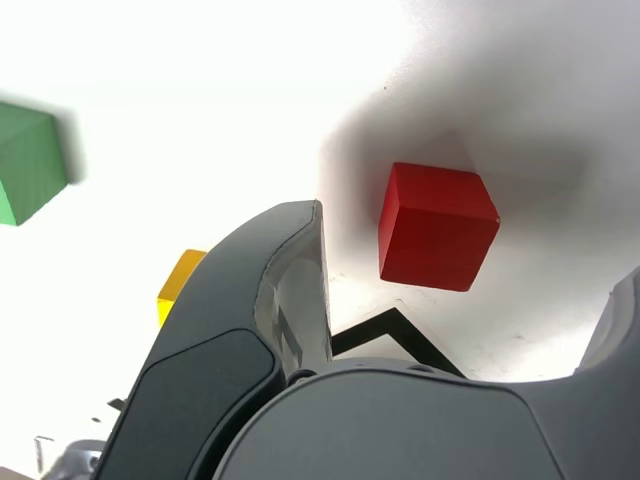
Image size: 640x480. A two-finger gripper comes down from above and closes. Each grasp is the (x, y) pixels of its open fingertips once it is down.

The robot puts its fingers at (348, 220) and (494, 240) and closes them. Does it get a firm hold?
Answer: Yes

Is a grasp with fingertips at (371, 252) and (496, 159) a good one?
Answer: Yes

